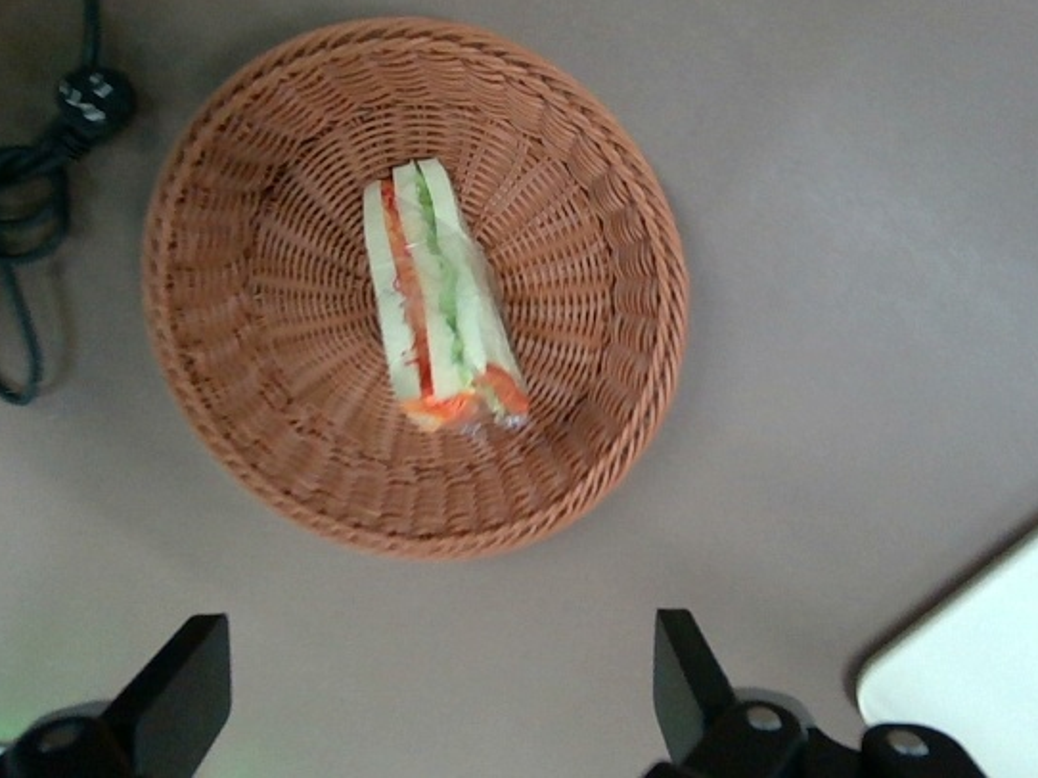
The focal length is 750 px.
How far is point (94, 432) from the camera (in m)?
0.481
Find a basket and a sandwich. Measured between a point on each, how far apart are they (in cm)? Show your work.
Basket: at (234, 320), depth ≈ 42.4 cm
Sandwich: at (439, 296), depth ≈ 38.4 cm
Gap across the image ≈ 12.4 cm
Depth gap = 42.4 - 38.4 = 4.0 cm
Total distance = sqrt(gap across the image^2 + depth gap^2) = sqrt(12.4^2 + 4.0^2) = 13.0 cm
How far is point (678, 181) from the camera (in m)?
0.422
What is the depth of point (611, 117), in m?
0.380
